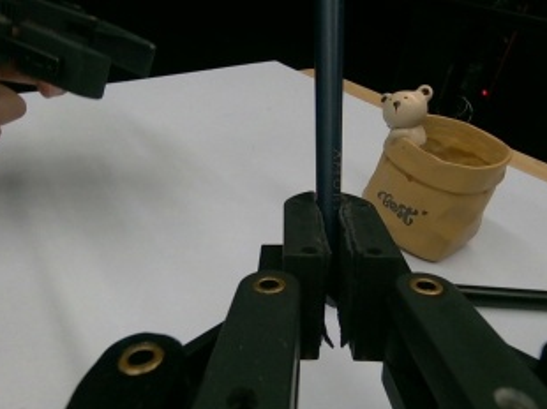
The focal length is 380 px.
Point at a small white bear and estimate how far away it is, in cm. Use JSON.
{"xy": [403, 103], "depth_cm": 23.4}
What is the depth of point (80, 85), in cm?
19.0
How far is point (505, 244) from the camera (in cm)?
29.0
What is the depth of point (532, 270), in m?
0.267
